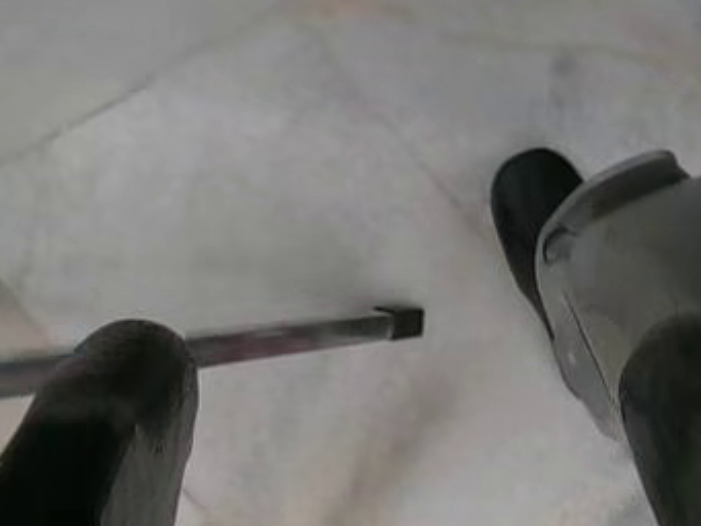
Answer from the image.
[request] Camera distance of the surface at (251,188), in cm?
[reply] About 61.8 cm
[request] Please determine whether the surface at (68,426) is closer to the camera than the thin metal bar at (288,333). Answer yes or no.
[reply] Yes
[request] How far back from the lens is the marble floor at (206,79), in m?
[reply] About 0.613 m
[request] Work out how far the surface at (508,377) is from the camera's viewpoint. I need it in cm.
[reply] About 60.8 cm
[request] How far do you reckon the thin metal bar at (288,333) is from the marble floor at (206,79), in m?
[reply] About 0.216 m
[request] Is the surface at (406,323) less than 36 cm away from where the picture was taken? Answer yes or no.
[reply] No
